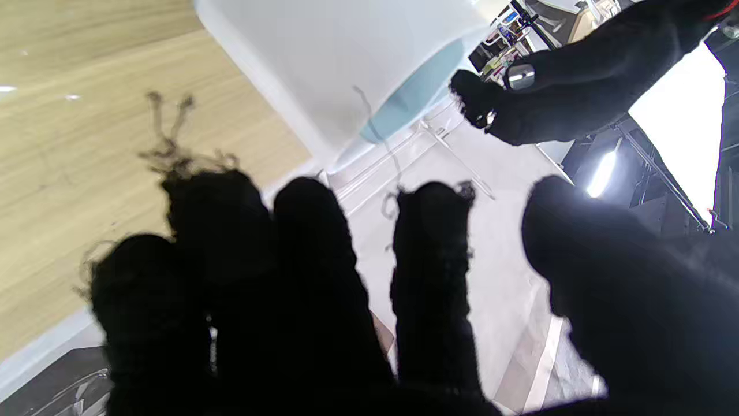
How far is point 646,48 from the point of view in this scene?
0.197 meters

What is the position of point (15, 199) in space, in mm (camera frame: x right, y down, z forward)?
(-208, -8, 186)

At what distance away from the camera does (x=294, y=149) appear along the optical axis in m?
0.522

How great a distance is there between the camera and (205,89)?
0.230 m

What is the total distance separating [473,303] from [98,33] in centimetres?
75.3

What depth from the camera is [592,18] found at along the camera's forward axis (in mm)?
1414

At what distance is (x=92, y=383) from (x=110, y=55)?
483 mm

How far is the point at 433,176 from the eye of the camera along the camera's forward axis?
846mm

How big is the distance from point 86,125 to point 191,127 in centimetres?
8.3

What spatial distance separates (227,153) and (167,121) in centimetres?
12.0

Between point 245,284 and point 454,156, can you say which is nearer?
point 245,284

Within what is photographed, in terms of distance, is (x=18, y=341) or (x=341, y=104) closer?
(x=341, y=104)

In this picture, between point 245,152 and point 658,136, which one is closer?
point 245,152

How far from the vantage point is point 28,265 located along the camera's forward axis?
25.1 cm

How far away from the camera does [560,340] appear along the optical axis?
0.774 meters

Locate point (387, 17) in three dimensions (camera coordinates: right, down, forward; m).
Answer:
(0.010, -0.070, 0.112)

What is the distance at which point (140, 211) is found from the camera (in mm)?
314

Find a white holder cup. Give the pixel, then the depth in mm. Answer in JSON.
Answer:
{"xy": [346, 64], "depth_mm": 116}
